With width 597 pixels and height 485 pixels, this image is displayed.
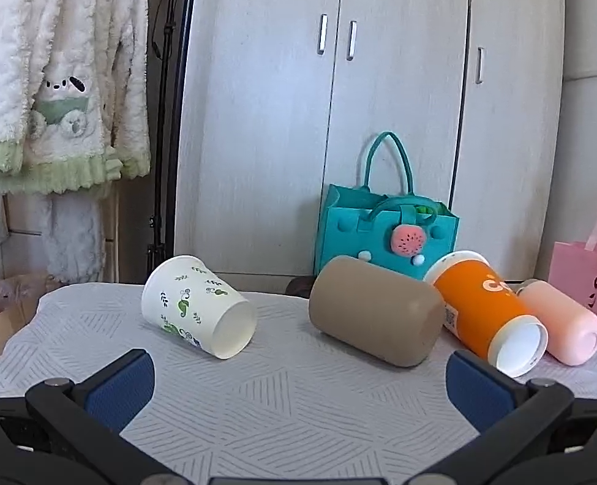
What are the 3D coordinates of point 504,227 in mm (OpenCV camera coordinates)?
(591, -44, 1217)

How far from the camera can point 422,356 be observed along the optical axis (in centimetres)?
37.4

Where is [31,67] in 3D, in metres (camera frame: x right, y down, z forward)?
(-0.403, -0.265, 0.569)

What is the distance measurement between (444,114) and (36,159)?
0.940 meters

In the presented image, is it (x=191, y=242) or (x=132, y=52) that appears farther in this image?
(x=191, y=242)

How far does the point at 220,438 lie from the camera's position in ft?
0.868

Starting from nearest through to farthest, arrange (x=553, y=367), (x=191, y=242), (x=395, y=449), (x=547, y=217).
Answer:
(x=395, y=449) < (x=553, y=367) < (x=191, y=242) < (x=547, y=217)

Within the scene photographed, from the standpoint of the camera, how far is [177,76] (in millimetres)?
978

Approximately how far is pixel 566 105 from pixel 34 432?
144.8cm

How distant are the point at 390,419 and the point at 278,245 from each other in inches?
32.82

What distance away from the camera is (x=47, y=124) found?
0.653m

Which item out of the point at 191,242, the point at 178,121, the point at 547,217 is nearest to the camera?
the point at 178,121

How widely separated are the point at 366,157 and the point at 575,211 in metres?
0.623

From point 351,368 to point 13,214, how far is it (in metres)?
1.143

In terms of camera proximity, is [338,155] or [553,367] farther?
[338,155]

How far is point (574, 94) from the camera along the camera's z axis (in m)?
1.113

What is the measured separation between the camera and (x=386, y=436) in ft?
0.925

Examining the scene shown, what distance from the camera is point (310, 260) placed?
44.82 inches

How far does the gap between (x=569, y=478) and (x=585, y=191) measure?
4.177 ft

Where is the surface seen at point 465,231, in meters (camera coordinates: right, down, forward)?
(0.458, -0.032, 1.195)

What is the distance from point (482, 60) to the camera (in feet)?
3.534

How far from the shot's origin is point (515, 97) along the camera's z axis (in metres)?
1.120

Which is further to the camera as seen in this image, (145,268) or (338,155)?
(145,268)
